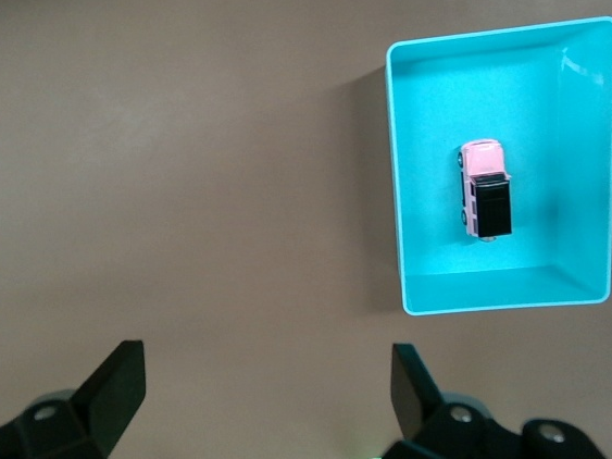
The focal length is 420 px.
Question: how far from the jeep at (x=487, y=190) are the gripper tips right now
A. 9.3 in
B. 32.7 in
C. 5.0 in
D. 17.4 in
Answer: D. 17.4 in

